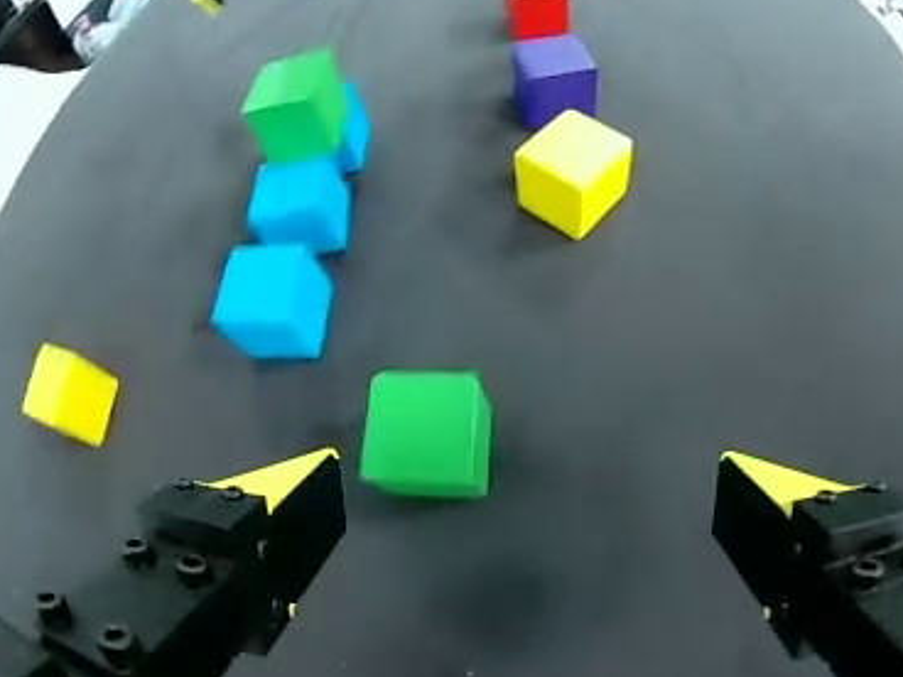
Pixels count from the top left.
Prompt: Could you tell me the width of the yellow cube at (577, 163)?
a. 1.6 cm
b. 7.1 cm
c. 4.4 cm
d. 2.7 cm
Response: c. 4.4 cm

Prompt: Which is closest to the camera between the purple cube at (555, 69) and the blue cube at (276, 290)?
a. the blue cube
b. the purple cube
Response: a. the blue cube

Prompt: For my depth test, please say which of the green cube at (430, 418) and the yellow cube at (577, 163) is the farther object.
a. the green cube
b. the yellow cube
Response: b. the yellow cube

